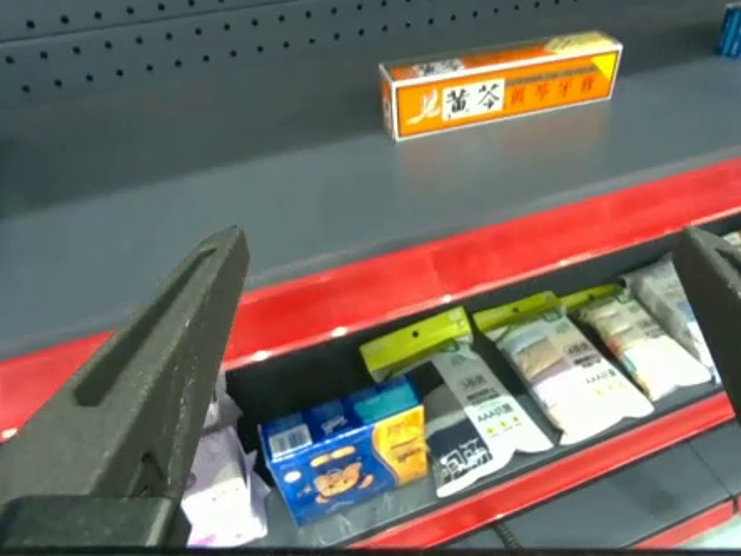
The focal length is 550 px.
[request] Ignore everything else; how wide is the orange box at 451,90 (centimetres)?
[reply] 5.2 centimetres
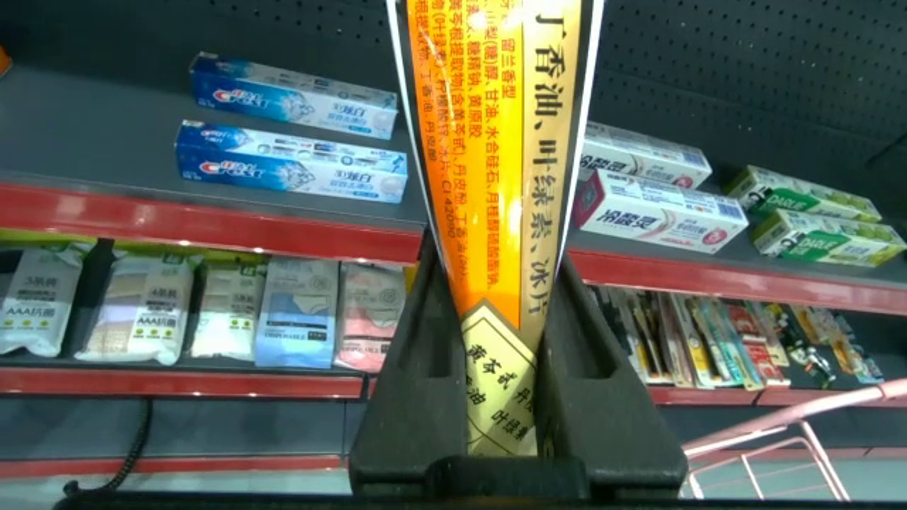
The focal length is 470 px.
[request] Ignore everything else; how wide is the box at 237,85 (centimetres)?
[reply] 5.0 centimetres
